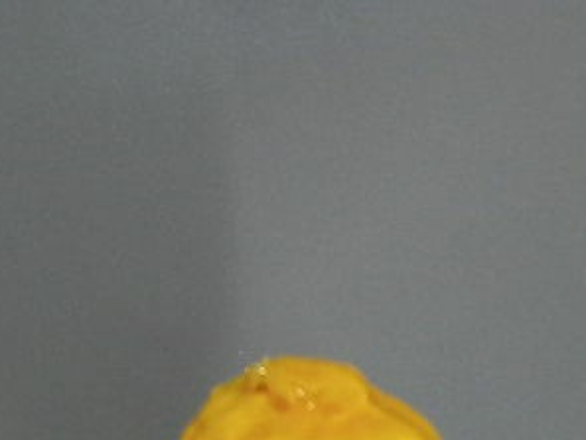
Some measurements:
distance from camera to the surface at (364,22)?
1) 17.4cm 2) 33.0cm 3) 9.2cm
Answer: 2)
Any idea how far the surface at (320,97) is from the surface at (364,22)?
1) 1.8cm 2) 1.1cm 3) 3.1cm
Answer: 3)
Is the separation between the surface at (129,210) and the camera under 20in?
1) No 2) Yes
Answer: 2)
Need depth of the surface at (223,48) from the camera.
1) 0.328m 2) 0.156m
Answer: 1)
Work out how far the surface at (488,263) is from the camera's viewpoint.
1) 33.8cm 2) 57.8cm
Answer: 1)
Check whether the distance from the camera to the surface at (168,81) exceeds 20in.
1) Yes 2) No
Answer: 2)
